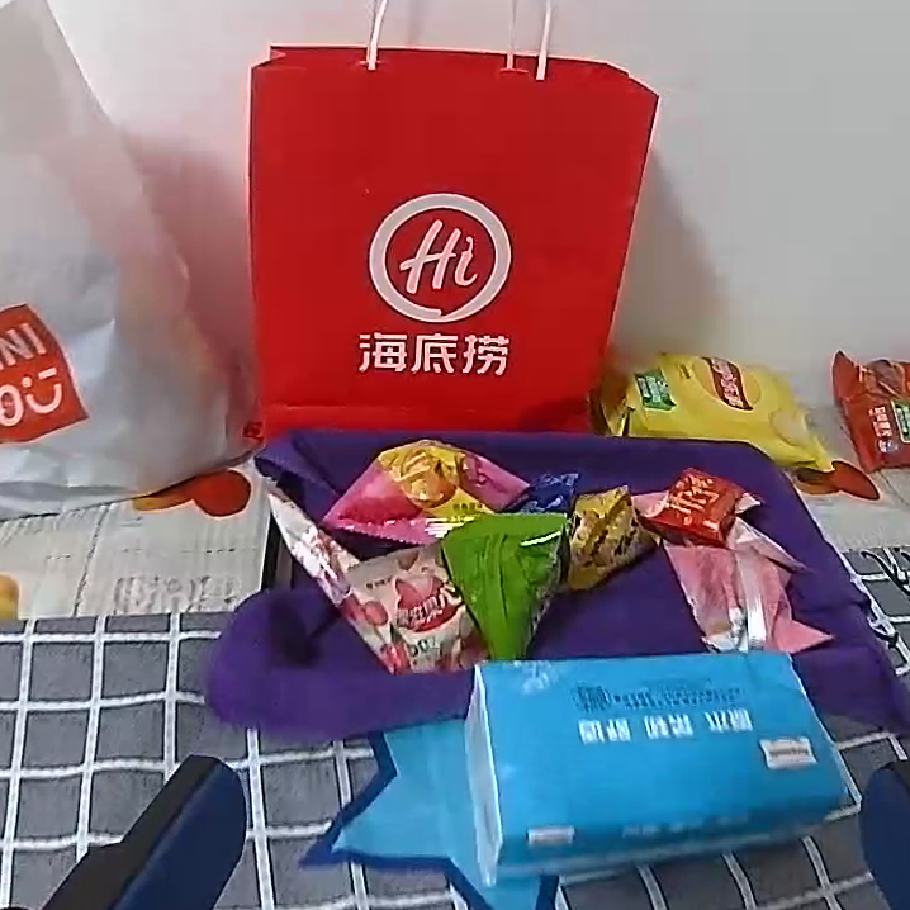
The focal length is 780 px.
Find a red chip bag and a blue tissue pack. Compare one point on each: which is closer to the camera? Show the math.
Red chip bag: pixel (908, 413), depth ≈ 64.0 cm
Blue tissue pack: pixel (605, 762), depth ≈ 30.7 cm
Compare the depths: 30.7 < 64.0
Closer: blue tissue pack
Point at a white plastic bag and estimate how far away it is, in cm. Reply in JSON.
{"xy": [6, 287], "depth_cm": 32.4}
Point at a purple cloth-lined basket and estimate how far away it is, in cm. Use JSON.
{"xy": [288, 671], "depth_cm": 33.6}
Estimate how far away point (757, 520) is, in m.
0.52
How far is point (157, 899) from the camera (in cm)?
7.8
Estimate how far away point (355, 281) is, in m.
0.44
